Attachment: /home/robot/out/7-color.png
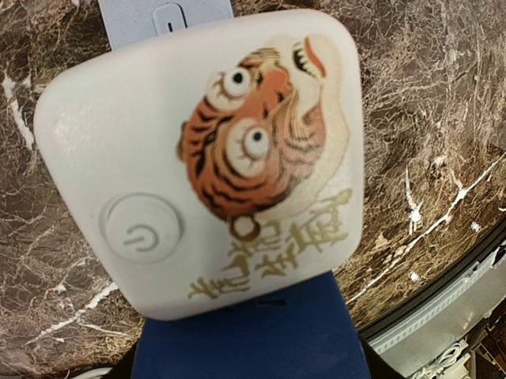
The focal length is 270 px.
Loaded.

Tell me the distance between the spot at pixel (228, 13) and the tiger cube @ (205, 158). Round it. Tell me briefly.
Looks like 7 centimetres.
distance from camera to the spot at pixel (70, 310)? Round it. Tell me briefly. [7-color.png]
Roughly 15 centimetres.
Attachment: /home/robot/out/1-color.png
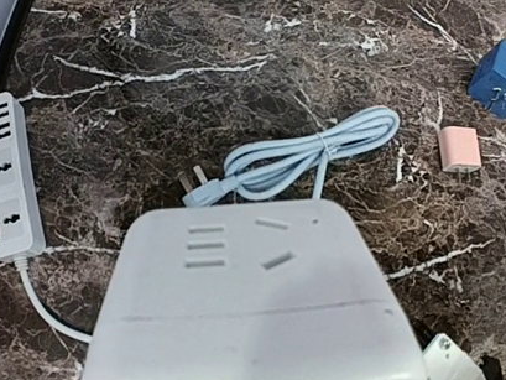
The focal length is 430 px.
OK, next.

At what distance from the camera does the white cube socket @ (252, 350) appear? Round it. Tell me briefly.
Its depth is about 6 centimetres.
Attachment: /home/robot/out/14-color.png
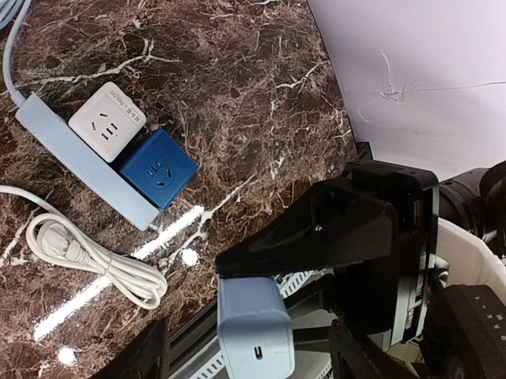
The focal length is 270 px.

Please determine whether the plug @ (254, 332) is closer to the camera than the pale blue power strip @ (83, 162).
Yes.
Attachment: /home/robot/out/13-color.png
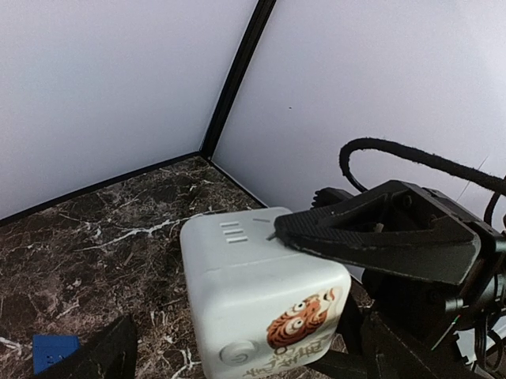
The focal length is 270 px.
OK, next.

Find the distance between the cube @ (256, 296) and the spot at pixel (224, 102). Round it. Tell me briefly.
I'd say 69 centimetres.
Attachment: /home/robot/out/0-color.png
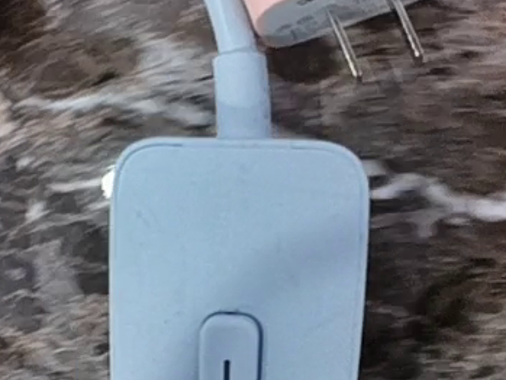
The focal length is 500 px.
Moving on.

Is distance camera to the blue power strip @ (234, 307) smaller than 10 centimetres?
Yes.
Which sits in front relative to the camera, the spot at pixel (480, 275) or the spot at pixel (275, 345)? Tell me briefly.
Closer: the spot at pixel (275, 345)
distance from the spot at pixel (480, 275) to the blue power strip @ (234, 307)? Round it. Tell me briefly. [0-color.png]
I'd say 6 centimetres.
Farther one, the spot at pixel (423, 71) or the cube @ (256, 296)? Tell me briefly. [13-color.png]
It would be the spot at pixel (423, 71).
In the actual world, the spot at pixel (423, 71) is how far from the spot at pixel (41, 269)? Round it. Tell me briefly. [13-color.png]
Roughly 77 centimetres.
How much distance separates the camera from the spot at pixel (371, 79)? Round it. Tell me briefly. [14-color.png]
I'd say 55 centimetres.
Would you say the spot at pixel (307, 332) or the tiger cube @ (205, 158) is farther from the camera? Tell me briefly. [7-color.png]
The spot at pixel (307, 332) is the more distant one.
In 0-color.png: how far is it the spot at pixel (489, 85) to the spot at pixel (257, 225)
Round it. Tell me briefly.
6 centimetres or so.
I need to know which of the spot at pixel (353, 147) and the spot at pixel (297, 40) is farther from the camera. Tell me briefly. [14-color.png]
The spot at pixel (353, 147) lies farther out.
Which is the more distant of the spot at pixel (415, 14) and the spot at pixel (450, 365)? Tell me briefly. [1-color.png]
The spot at pixel (415, 14) is further away.
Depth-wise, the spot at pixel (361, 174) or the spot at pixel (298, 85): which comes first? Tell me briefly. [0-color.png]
The spot at pixel (361, 174) is the nearer one.
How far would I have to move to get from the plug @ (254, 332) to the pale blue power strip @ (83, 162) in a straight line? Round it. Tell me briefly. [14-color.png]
That's roughly 21 centimetres.
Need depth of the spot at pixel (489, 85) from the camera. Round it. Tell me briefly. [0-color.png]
Somewhere near 10 centimetres.
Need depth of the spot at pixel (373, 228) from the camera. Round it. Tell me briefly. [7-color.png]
18 centimetres.
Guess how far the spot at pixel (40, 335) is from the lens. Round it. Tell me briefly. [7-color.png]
Looks like 16 centimetres.
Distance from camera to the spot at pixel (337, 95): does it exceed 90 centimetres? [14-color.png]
No.
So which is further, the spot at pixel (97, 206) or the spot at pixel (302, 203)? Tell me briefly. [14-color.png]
The spot at pixel (97, 206) is more distant.
